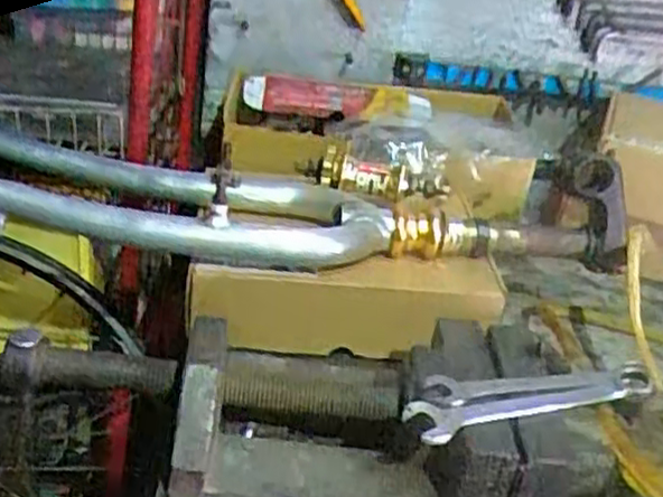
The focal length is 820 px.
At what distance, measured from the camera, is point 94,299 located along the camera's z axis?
2.777 ft

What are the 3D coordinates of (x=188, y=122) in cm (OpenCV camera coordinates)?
(-18.7, -16.5, 106.4)

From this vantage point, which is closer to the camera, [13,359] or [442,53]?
[13,359]

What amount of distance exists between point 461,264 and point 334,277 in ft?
0.40

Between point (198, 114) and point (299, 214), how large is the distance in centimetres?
36.8

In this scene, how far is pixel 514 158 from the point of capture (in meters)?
0.84

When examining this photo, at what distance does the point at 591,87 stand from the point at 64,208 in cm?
68.1

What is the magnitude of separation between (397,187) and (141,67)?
0.869ft

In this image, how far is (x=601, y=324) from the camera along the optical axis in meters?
0.82

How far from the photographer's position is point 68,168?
0.76m

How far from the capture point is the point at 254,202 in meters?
0.76

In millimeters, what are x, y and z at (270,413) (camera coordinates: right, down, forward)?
(-43, 116, 576)

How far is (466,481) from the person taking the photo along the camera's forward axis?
0.51 meters

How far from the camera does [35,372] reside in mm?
539

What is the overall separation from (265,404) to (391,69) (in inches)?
22.47

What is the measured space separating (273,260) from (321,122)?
1.060 ft

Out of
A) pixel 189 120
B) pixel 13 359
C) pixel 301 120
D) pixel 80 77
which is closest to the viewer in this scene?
pixel 13 359

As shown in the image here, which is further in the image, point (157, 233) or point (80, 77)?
point (80, 77)

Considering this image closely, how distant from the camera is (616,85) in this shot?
100.3 centimetres

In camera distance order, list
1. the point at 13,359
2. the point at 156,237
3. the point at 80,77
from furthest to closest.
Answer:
the point at 80,77 → the point at 156,237 → the point at 13,359

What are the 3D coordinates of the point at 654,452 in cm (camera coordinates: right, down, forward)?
(21.5, 13.6, 55.8)

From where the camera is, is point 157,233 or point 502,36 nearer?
point 157,233

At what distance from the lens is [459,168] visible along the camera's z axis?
2.705 feet
